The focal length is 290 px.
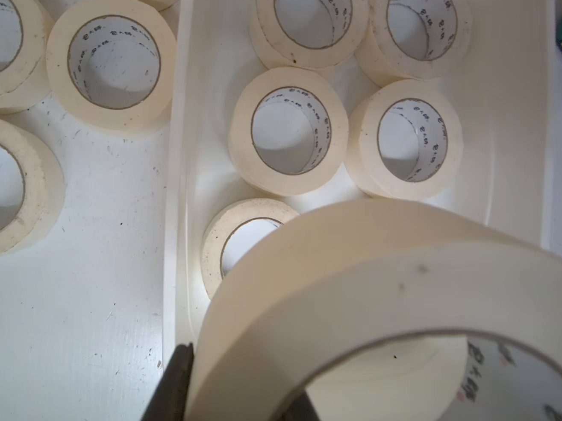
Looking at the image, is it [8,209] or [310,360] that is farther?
[8,209]

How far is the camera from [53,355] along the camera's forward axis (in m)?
0.248

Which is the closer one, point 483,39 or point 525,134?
point 525,134

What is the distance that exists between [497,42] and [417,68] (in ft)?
0.287

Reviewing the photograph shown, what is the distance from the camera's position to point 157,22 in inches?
9.43

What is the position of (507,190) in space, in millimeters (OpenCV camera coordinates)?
(222, -20, 332)

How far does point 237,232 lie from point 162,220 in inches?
3.16

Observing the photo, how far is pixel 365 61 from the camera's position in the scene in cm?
32.3

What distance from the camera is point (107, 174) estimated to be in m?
0.260

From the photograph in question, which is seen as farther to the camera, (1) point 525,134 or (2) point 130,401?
(1) point 525,134

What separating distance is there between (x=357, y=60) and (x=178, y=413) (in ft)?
1.153

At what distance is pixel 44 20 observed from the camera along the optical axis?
0.211m

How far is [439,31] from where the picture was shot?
13.55 inches

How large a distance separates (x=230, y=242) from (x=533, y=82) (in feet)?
1.031

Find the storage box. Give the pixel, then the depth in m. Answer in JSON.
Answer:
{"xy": [515, 121], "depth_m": 0.320}

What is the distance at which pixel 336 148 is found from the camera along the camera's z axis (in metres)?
0.289

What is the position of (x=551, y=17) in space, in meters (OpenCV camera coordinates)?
(0.239, -0.164, 0.298)

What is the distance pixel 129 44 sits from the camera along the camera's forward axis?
26.4cm
